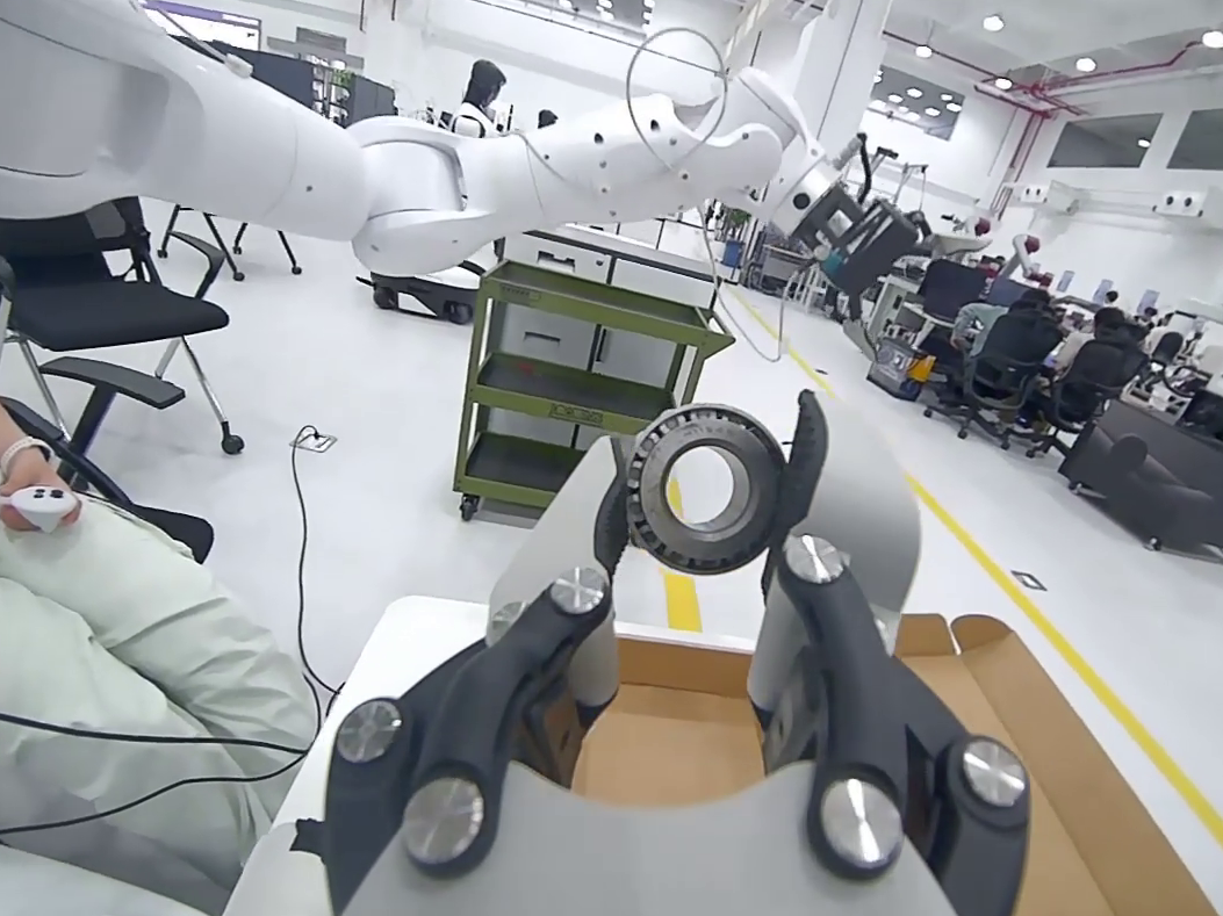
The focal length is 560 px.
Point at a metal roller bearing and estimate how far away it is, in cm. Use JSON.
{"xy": [713, 546], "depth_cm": 12.3}
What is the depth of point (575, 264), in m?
1.769
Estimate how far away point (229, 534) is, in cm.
144.3
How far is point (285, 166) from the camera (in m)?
0.357
